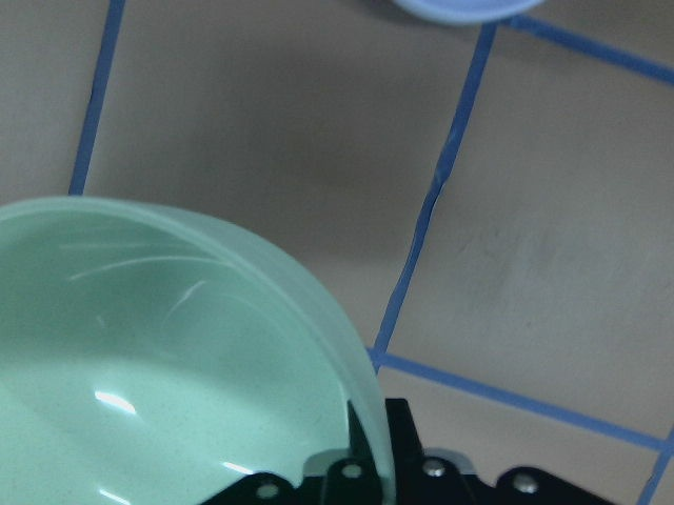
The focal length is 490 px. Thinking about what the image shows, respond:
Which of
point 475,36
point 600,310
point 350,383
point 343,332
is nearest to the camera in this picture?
point 350,383

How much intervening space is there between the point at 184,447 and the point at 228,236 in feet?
0.26

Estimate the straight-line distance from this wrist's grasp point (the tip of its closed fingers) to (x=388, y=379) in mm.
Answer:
195

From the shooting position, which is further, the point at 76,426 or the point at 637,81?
the point at 637,81

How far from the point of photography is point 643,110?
1.053 feet

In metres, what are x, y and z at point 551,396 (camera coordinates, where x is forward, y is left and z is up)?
(0.351, -0.152, -0.102)

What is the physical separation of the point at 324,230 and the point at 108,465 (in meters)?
0.20

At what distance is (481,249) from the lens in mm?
337

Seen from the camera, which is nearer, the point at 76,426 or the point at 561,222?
the point at 76,426

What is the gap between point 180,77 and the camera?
323 mm

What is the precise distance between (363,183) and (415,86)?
0.07 m

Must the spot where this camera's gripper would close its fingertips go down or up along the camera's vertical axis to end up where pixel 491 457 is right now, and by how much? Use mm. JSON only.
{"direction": "down", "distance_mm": 92}

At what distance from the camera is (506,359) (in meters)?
0.35

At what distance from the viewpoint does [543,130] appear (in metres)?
0.32

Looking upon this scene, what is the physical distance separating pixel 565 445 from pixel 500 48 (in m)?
0.28

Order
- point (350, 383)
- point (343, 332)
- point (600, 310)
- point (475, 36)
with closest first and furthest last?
point (350, 383) → point (343, 332) → point (475, 36) → point (600, 310)

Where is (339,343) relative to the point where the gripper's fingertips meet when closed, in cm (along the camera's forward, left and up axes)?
(-2.3, 1.2, 3.2)

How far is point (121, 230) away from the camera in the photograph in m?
0.15

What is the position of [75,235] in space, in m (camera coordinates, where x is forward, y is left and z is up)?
(0.152, 0.082, 0.006)

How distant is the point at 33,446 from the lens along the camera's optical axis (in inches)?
6.33

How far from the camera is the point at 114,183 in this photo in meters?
0.33

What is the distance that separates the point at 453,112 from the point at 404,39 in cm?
5.6

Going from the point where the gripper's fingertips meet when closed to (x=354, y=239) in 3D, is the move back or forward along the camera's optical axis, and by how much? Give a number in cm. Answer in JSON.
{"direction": "forward", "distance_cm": 17.7}

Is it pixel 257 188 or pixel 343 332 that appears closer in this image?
pixel 343 332

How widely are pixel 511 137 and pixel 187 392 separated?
0.852 feet

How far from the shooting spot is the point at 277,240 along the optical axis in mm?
338

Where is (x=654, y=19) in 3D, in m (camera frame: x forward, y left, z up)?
(0.312, -0.203, 0.152)
